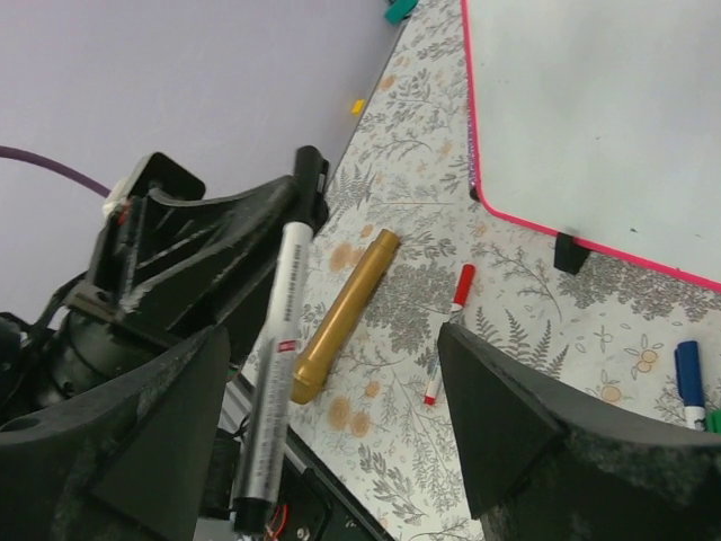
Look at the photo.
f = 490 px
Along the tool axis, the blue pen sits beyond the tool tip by 8 centimeters.
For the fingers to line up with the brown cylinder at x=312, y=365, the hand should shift 3 centimeters left.
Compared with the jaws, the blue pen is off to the right.
